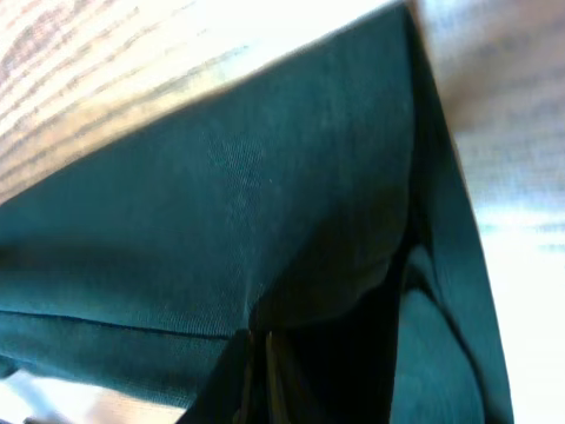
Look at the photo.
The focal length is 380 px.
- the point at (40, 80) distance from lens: 7.0 in.
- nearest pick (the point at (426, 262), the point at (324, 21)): The point at (324, 21).
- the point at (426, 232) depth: 5.7 in.
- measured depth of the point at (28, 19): 6.3 in.
